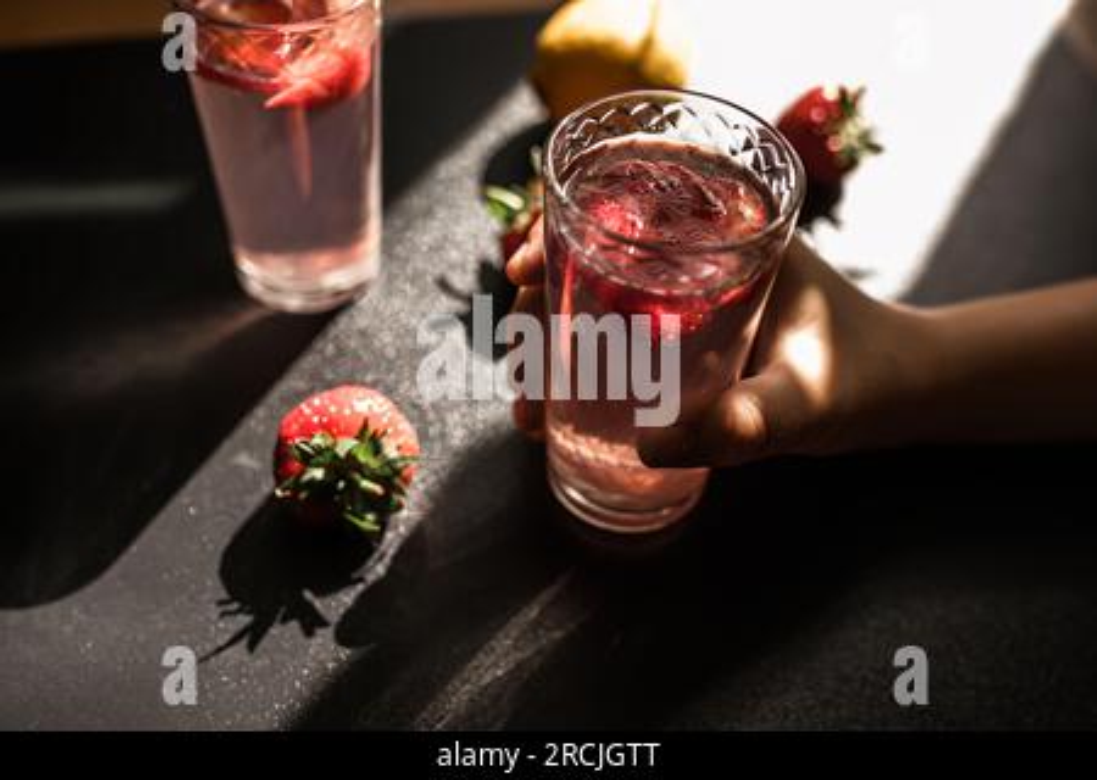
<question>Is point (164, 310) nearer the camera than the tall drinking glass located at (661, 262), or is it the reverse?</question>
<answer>tall drinking glass located at (661, 262)</answer>
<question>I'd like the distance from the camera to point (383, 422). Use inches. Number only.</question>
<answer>22.8</answer>
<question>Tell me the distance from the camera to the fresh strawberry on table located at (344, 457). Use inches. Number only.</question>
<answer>22.2</answer>
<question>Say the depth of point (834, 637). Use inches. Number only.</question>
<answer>22.4</answer>
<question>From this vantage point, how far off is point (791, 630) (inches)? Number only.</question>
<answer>22.4</answer>
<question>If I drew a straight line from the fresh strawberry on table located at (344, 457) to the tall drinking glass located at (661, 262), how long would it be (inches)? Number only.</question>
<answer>4.6</answer>
